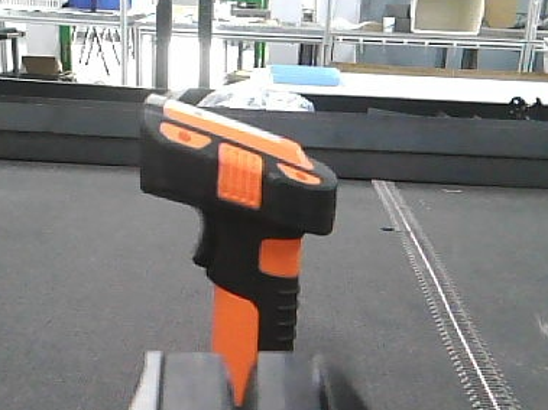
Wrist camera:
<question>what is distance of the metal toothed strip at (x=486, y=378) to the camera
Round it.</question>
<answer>Approx. 48 cm</answer>
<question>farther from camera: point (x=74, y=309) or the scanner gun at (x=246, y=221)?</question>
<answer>Point (x=74, y=309)</answer>
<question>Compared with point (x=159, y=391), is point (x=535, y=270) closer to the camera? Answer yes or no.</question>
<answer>No</answer>
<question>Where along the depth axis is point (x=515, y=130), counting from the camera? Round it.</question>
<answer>Approx. 96 cm</answer>
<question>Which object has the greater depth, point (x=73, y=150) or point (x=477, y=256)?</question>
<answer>Point (x=73, y=150)</answer>
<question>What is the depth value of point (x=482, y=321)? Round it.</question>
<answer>Approx. 57 cm</answer>
